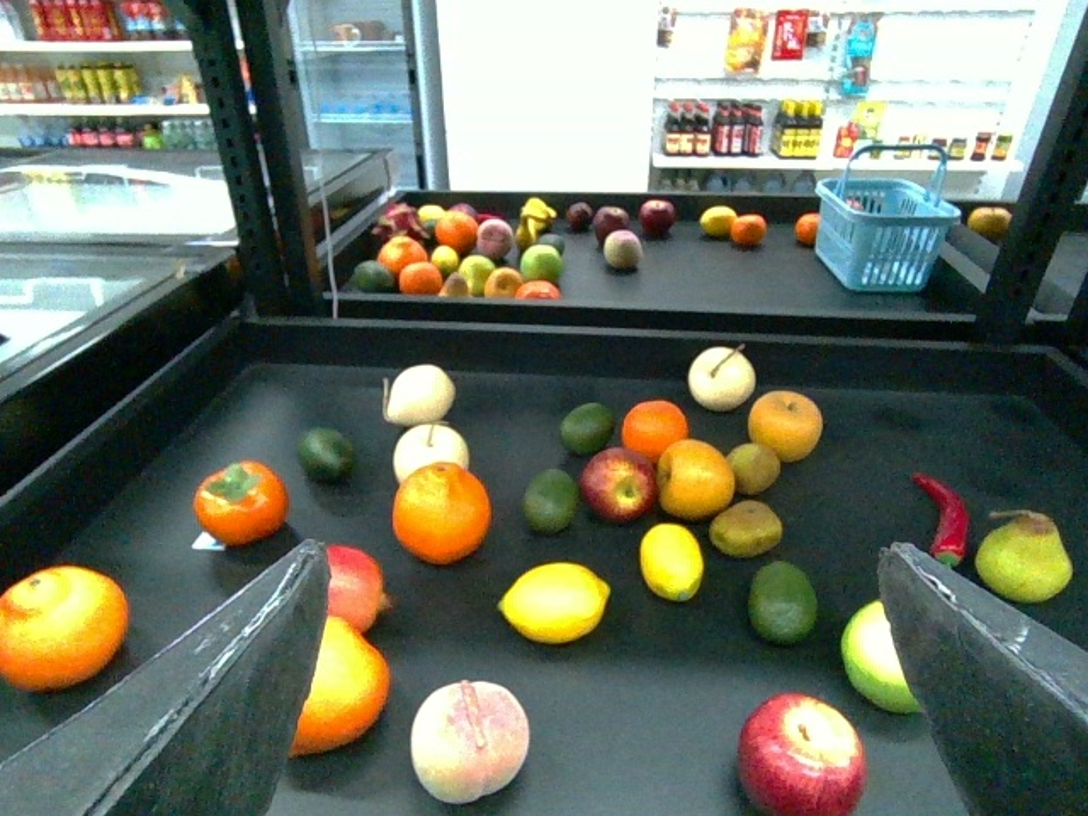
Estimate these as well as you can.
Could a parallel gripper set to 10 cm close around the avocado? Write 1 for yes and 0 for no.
1
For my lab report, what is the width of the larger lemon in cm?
7.7
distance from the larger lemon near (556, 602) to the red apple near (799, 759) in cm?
22.6
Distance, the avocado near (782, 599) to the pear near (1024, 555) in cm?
25.4
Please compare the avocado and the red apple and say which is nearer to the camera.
red apple
